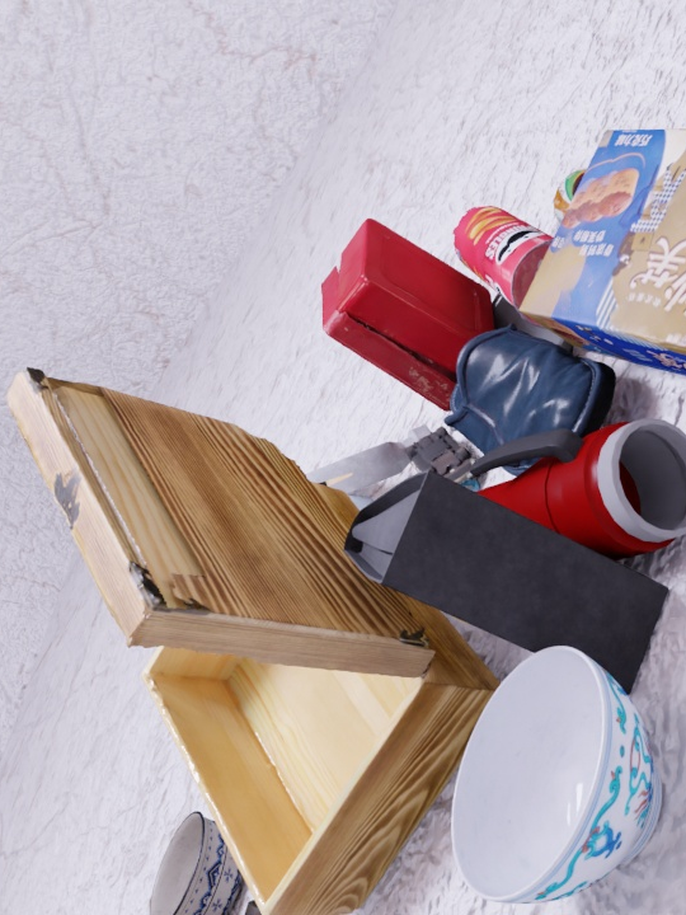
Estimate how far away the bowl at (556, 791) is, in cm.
66.1
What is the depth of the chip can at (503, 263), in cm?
104.8
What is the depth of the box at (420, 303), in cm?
111.5
